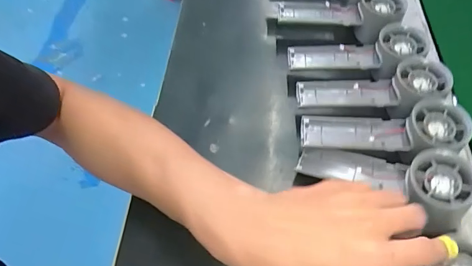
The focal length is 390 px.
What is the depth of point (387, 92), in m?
0.40
